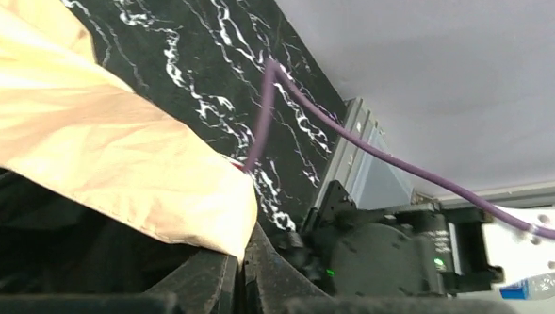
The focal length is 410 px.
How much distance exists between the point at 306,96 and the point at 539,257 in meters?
0.385

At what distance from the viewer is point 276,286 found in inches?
3.08

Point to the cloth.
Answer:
(42, 127)

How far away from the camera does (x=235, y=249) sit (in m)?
0.101

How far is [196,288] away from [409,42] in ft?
2.042

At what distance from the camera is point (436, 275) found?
262mm

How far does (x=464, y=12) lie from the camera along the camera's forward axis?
57.4 cm

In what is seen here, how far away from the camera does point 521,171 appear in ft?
2.416

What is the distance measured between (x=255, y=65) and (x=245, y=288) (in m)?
0.493

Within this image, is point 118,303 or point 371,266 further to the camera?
point 371,266

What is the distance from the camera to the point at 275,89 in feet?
1.888

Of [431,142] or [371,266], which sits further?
[431,142]

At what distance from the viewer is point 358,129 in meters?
0.729

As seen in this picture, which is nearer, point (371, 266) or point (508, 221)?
point (371, 266)

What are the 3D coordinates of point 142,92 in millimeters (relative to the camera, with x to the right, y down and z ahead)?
(-137, -65, 406)

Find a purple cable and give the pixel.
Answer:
[345, 132]

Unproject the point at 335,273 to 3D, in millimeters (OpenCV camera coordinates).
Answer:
(35, 71, 248)

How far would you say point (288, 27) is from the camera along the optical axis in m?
0.632

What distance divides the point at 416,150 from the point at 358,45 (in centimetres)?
24.2
